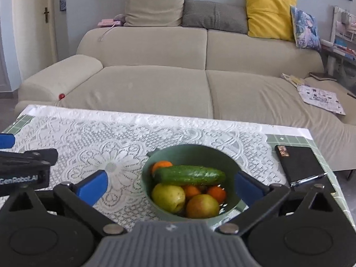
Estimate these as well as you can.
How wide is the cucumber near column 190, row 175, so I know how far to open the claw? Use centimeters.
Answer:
3.8 centimetres.
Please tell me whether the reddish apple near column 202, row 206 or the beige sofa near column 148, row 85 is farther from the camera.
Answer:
The beige sofa.
